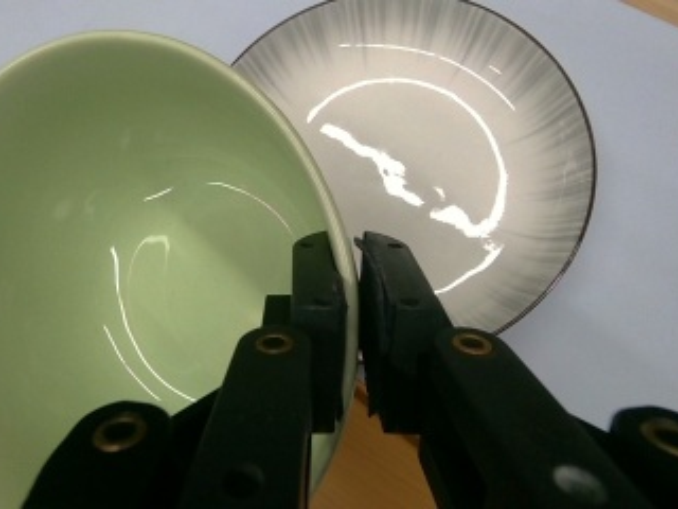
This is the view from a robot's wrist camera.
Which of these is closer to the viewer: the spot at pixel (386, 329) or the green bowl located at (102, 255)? the spot at pixel (386, 329)
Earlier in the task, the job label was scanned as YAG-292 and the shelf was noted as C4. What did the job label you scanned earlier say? YAG-292
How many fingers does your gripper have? My gripper has two fingers.
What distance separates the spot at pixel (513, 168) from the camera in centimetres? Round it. around 23 cm
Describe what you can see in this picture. My black gripper has its fingers on either side of the rim of a light green bowl, with a shiny grey dish with a dark rim behind it on a pale surface.
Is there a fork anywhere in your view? No, there isn't.
